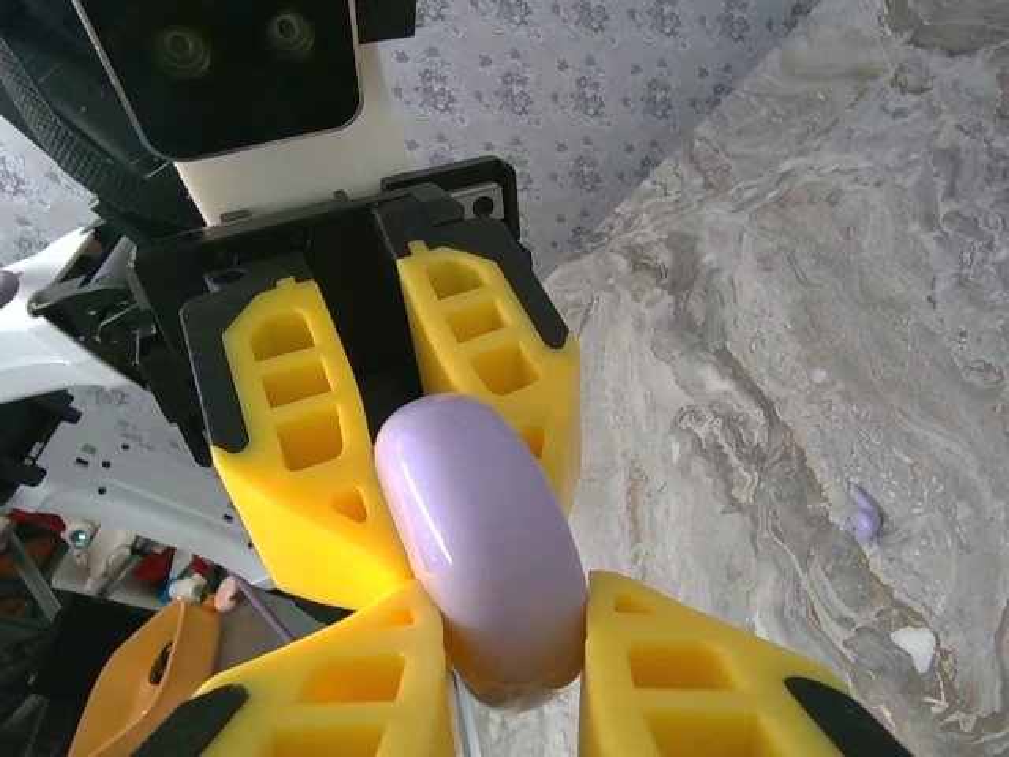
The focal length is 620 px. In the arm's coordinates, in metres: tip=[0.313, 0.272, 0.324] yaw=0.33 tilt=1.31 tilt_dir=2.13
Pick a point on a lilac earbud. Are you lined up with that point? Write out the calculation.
Lilac earbud: at (863, 524)
Going straight down, the gripper lands at: (513, 612)
Offset right in the image ≈ 0.015 m
Offset up in the image ≈ 0.147 m
Image right, in the arm's axes = (cos(yaw), sin(yaw)) = (cos(0.33), sin(0.33)) = (0.946, 0.324)
Image up, in the arm's axes = (-sin(yaw), cos(yaw)) = (-0.324, 0.946)
Move = offset right × image right + offset up × image up = 0.015 × (0.946, 0.324) + 0.147 × (-0.324, 0.946) = (-0.033, 0.144) m
New position = tip + move = (0.313, 0.272) + (-0.033, 0.144) = (0.280, 0.416) m
Length of the move = √((-0.033)² + 0.144²) = 0.148 m
Lined up (within 0.02 m)? 0.148 ≥ 0.02, so no
